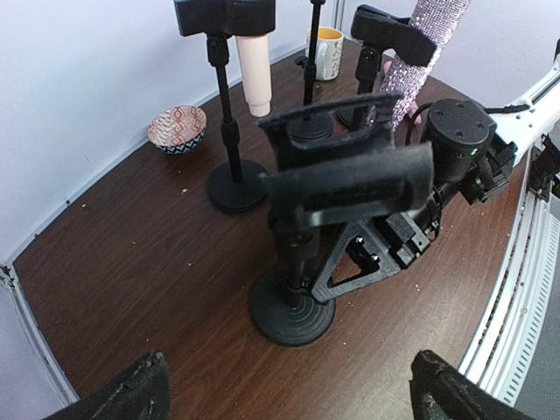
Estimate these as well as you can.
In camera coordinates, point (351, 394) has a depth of 33.0 centimetres.
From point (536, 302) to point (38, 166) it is 94.4 centimetres.
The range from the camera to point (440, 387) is 7.1 centimetres.
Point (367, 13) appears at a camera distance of 21.3 centimetres.
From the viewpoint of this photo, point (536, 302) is 38.3 centimetres away.
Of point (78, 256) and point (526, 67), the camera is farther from point (526, 67).
